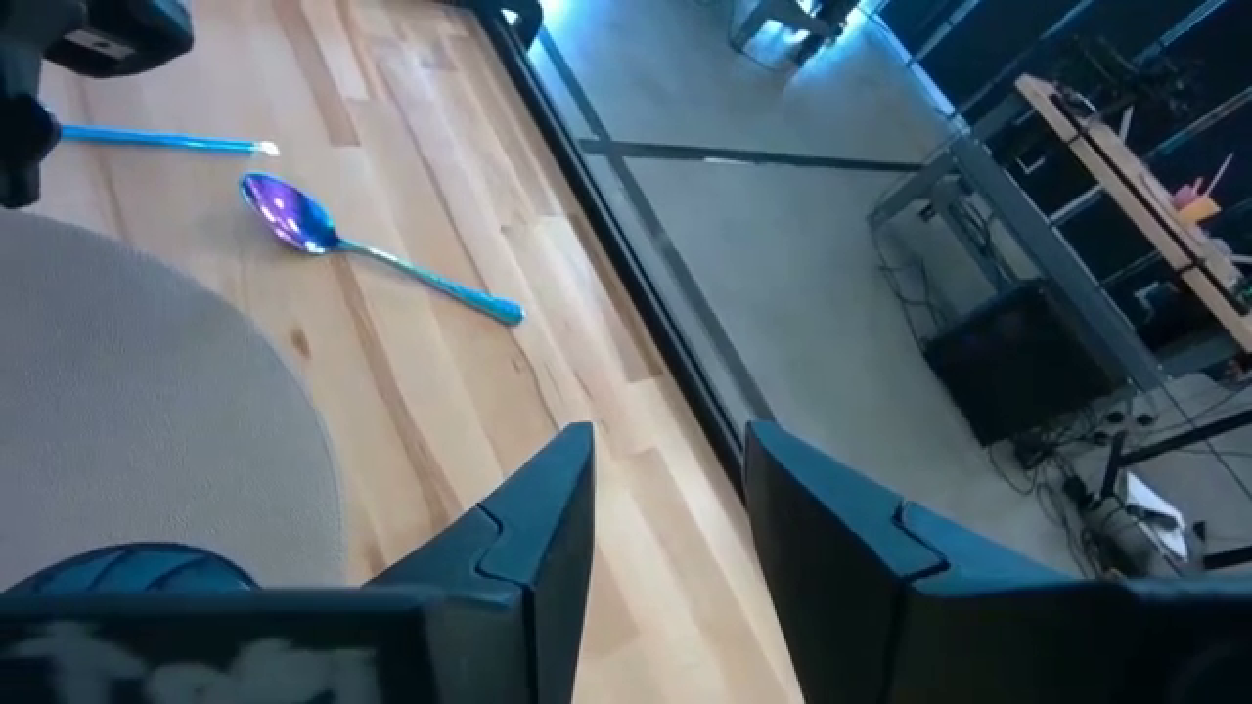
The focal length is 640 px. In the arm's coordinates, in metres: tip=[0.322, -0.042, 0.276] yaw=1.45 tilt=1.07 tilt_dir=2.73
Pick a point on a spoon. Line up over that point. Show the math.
Spoon: pixel (298, 218)
Spot straight below the gripper: (376, 693)
Offset right in the picture ≈ -0.114 m
Offset up in the picture ≈ 0.263 m
Picture right, in the arm's axes = (cos(yaw), sin(yaw)) = (cos(1.45), sin(1.45)) = (0.121, 0.993)
Picture up, in the arm's axes = (-sin(yaw), cos(yaw)) = (-0.993, 0.121)
Move = offset right * picture right + offset up * picture up = -0.114 * (0.121, 0.993) + 0.263 * (-0.993, 0.121) = (-0.275, -0.081) m
New position = tip + move = (0.322, -0.042) + (-0.275, -0.081) = (0.047, -0.123) m
Distance to move = sqrt((-0.275)^2 + (-0.081)^2) = 0.287 m
Lined up already (within 0.02 m)? 0.287 >= 0.02, so no
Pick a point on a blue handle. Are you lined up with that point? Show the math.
Blue handle: pixel (497, 306)
Spot straight below the gripper: (376, 693)
Offset right in the picture ≈ 0.030 m
Offset up in the picture ≈ 0.260 m
Picture right, in the arm's axes = (cos(yaw), sin(yaw)) = (cos(1.45), sin(1.45)) = (0.121, 0.993)
Picture up, in the arm's axes = (-sin(yaw), cos(yaw)) = (-0.993, 0.121)
Move = offset right * picture right + offset up * picture up = 0.030 * (0.121, 0.993) + 0.260 * (-0.993, 0.121) = (-0.255, 0.061) m
New position = tip + move = (0.322, -0.042) + (-0.255, 0.061) = (0.067, 0.019) m
Distance to move = sqrt((-0.255)^2 + 0.061^2) = 0.262 m
Lined up (within 0.02 m)? 0.262 >= 0.02, so no
